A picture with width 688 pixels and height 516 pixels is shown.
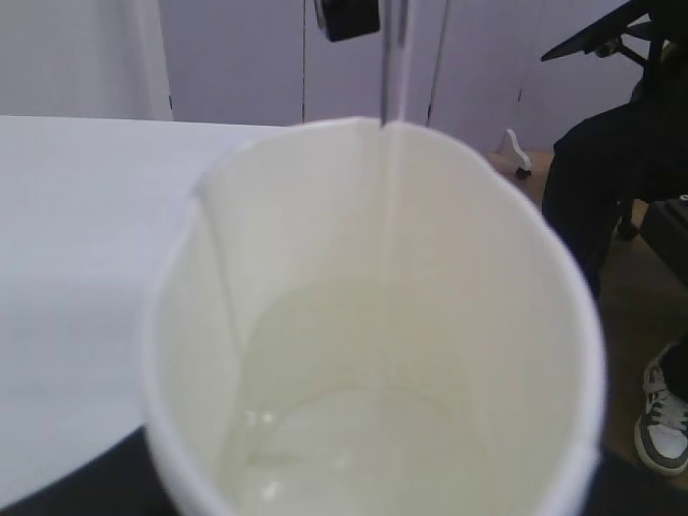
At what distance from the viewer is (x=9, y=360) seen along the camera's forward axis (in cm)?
23.6

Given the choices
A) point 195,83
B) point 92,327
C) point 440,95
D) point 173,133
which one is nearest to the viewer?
point 92,327

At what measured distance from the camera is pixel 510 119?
6.179ft

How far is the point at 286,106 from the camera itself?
5.037 ft

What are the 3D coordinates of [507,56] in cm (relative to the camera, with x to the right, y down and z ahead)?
(52.7, -59.2, 171.2)

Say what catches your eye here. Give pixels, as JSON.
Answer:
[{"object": "pooled water", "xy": [355, 431]}, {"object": "cup", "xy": [324, 215]}, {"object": "stream", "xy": [392, 65]}]

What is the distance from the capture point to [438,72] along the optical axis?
1686 millimetres

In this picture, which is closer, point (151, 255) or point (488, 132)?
point (151, 255)

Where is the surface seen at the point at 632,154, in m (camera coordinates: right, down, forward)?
(0.450, -0.135, 0.833)

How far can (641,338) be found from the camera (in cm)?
131.7

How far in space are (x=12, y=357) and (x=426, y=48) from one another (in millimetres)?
1572

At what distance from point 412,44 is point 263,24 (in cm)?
47.0

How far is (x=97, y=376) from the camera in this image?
23.1cm

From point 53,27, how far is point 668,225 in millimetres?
947

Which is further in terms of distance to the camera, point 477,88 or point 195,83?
point 477,88

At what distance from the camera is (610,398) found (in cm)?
116.4

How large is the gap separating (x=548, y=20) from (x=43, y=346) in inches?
69.86

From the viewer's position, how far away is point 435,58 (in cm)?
164.5
